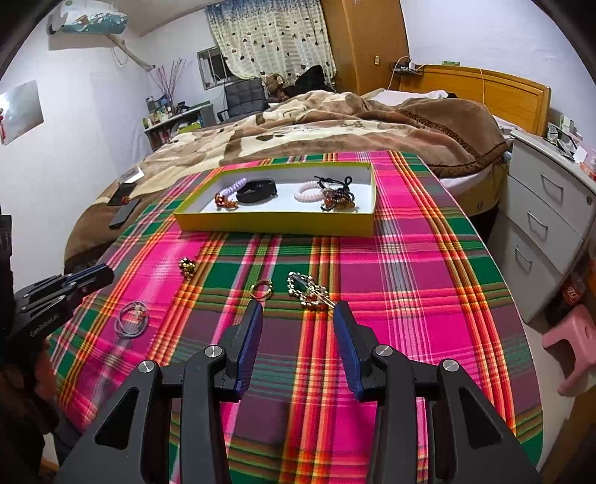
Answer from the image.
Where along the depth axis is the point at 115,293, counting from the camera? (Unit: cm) 24.1cm
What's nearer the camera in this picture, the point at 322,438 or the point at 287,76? The point at 322,438
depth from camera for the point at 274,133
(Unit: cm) 90.7cm
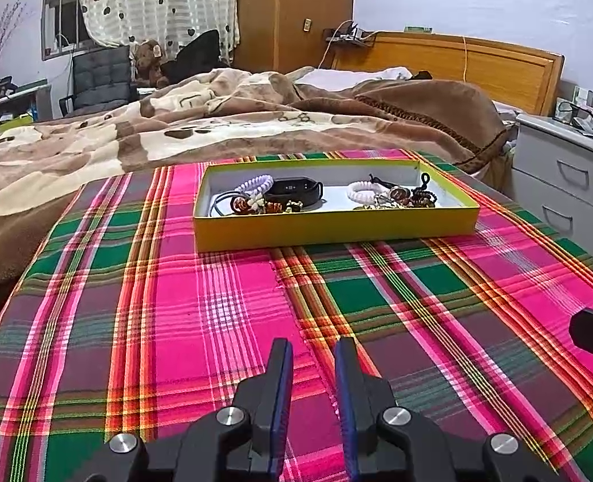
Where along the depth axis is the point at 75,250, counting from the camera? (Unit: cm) 30.2cm
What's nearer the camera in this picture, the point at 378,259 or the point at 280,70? The point at 378,259
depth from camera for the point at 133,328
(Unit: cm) 21.9cm
